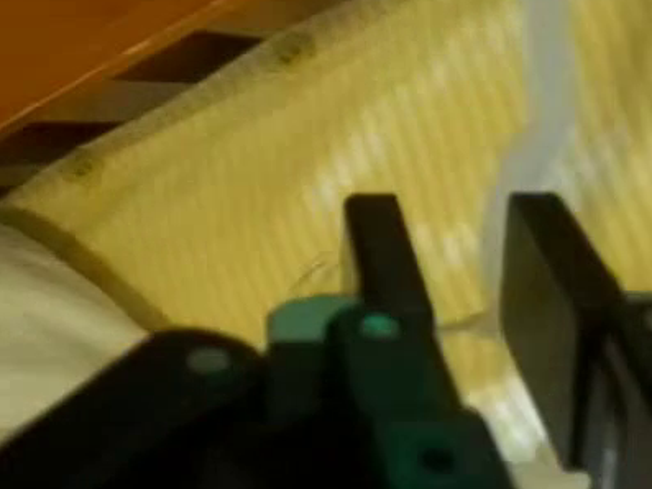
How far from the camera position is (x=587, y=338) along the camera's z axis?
0.136m

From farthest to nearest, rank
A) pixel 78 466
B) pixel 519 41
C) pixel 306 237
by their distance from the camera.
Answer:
pixel 306 237
pixel 519 41
pixel 78 466

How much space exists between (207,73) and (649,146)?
0.602 feet

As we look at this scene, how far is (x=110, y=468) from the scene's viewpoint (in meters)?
0.105

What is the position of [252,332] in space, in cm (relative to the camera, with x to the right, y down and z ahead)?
(-3.0, 3.5, 48.7)

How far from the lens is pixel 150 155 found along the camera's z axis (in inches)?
20.12

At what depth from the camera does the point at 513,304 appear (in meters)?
0.166

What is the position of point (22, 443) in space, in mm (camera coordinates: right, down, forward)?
(-27, 18, 108)

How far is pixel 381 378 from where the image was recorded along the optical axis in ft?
0.393

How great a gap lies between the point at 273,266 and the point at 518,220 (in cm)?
31.9

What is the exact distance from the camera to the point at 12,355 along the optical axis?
44.9 centimetres

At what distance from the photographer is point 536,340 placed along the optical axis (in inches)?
6.08

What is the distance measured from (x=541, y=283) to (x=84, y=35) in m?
0.274

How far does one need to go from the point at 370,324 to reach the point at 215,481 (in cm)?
2.4

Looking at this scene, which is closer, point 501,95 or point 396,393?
point 396,393

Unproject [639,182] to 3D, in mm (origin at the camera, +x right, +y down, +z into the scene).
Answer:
(104, -21, 411)

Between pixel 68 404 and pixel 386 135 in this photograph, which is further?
pixel 386 135

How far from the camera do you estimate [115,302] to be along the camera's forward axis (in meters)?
0.499

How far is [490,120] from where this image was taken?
43.3cm

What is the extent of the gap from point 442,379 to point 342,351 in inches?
0.45

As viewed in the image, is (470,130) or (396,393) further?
(470,130)

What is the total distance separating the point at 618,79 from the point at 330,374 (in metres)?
0.309

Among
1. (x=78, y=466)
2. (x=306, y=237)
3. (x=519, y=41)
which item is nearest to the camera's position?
(x=78, y=466)
